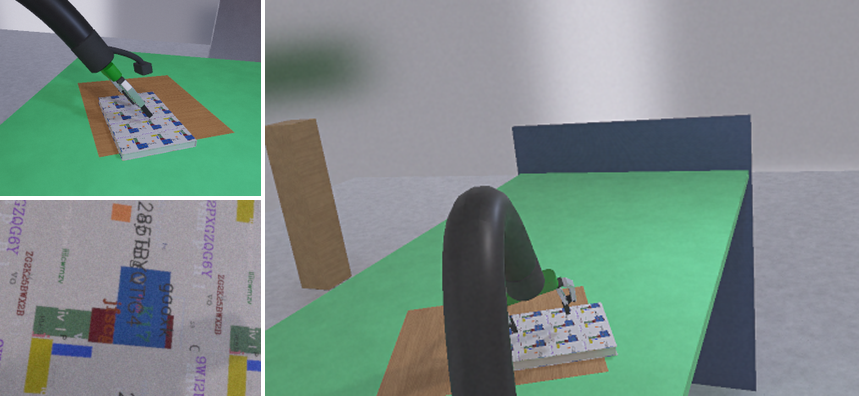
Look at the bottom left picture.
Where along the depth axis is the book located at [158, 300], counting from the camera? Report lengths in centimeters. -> 11.0
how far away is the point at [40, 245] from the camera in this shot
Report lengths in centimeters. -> 11.0
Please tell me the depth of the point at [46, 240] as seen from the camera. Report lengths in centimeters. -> 11.1
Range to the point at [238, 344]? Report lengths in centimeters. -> 11.0
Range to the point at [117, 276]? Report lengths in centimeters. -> 11.0
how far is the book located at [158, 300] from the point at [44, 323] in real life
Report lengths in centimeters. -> 3.2
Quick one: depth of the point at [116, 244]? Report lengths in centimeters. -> 11.2
